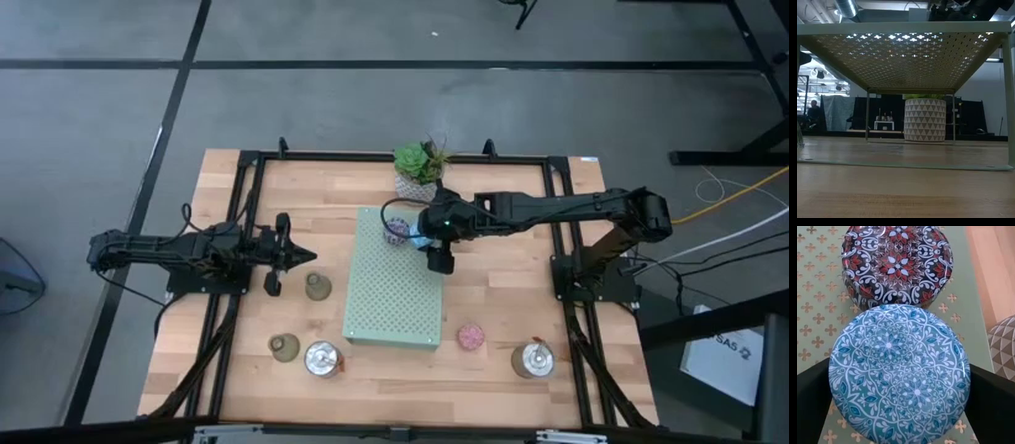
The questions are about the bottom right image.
| distance from fingertips to the blue patterned holder at (899, 371) (cm) | 2.7 |
| fingertip distance (the purple patterned holder at (896, 262)) (cm) | 5.7 |
